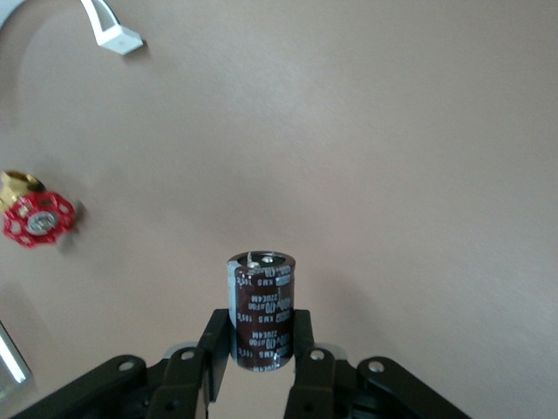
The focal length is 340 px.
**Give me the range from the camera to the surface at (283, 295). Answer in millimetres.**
about 143 millimetres

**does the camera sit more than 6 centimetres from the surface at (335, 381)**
yes

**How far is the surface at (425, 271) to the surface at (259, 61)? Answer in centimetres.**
about 19.8 centimetres

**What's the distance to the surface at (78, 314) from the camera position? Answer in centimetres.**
about 31.1 centimetres

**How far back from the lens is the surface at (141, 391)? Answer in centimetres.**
about 10.6 centimetres

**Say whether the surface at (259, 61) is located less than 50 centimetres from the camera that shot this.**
yes

